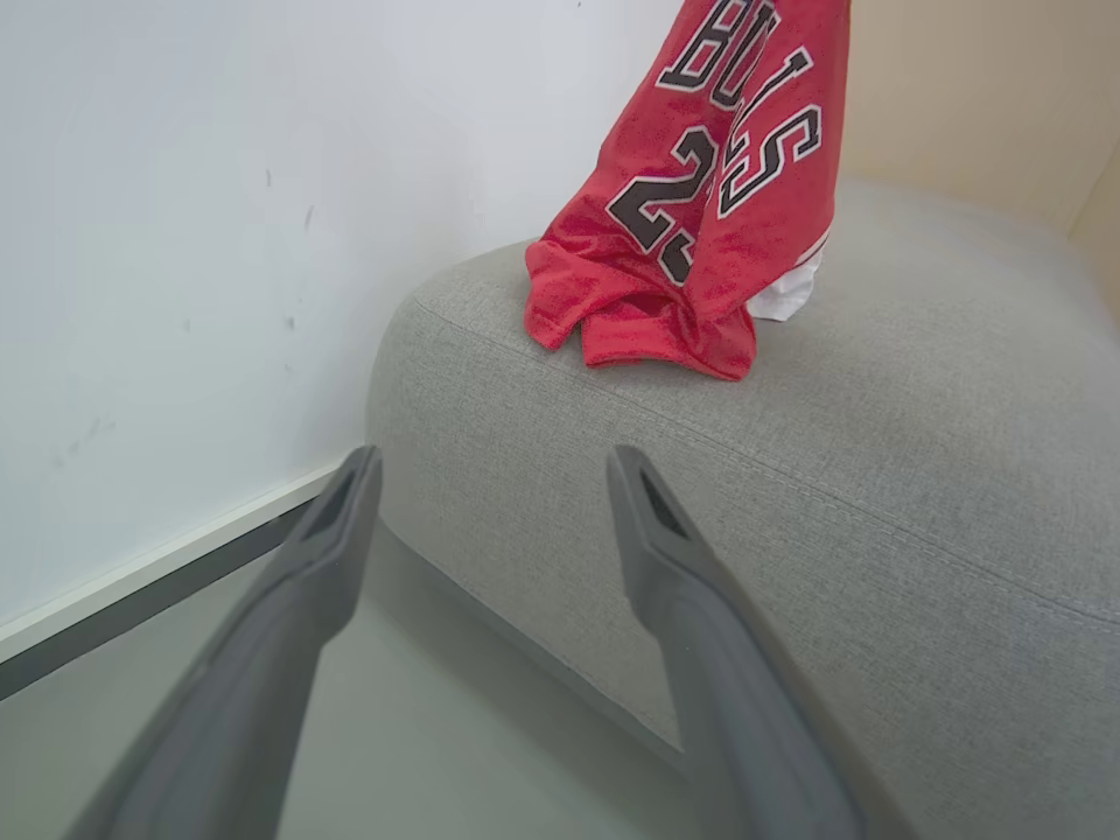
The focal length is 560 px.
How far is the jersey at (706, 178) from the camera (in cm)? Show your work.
True span ≈ 13.8 cm
Endpoints: (615, 126), (820, 244)
Apparent span = √((820 − 615)² + (244 − 126)²) = 237 px
Distance = focal length × true span ÷ apparent span = 560 × 13.8 ÷ 237 = 32.6 cm
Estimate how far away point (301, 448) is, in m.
0.618
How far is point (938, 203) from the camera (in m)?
0.764
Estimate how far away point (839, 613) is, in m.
0.269
